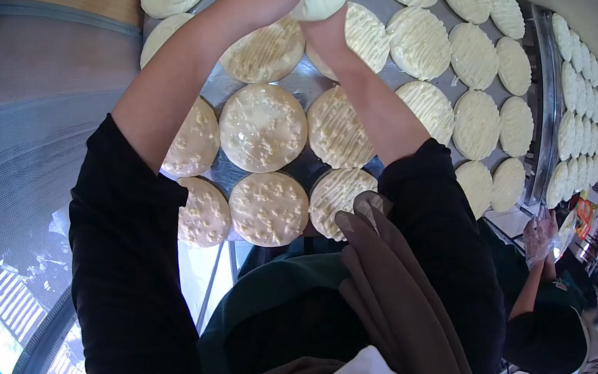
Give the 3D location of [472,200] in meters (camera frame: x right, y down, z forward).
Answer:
(0.394, 0.037, 0.426)

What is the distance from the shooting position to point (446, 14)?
1.019 ft

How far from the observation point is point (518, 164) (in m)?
0.398

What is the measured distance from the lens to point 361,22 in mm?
319

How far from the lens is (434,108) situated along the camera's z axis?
1.217 ft

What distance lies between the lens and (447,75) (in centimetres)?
36.7

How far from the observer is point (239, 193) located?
0.412 m

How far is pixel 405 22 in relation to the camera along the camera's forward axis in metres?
0.317

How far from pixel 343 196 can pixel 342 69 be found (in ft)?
0.750

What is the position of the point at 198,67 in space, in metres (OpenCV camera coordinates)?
(-0.073, -0.085, 0.142)

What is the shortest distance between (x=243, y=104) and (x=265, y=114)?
0.039 metres

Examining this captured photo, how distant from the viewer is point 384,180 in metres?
0.320

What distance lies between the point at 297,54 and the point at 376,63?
136 mm

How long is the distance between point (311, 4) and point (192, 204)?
37.3 cm

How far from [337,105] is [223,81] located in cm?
20.0

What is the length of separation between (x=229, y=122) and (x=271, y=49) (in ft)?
0.455

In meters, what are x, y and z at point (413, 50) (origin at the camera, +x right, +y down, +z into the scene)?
(0.210, -0.245, 0.336)

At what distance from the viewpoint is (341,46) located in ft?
0.834
